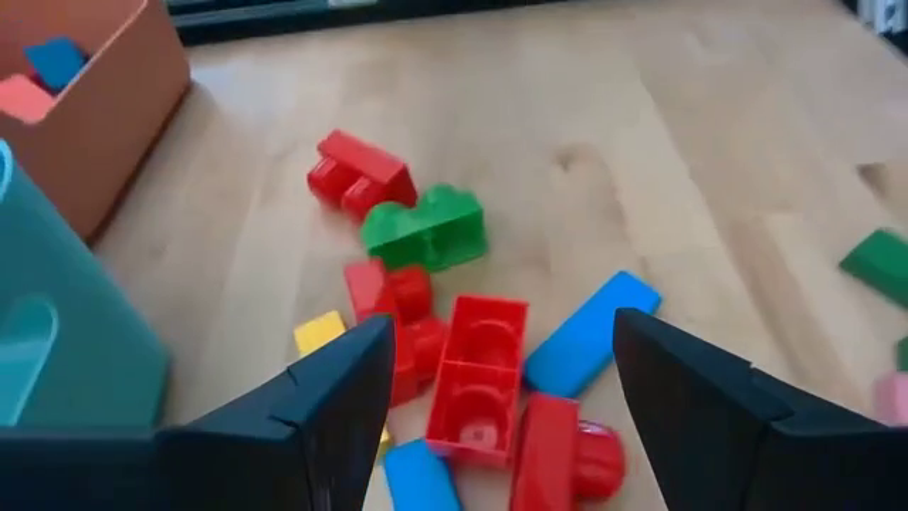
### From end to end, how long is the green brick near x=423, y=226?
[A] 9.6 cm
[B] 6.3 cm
B

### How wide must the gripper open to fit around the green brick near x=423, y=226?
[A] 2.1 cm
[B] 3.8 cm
B

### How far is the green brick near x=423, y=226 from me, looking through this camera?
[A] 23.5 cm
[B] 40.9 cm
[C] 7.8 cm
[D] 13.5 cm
A

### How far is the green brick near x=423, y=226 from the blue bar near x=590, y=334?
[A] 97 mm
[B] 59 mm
A

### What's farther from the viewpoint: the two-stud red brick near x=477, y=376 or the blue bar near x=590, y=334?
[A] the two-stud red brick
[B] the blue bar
B

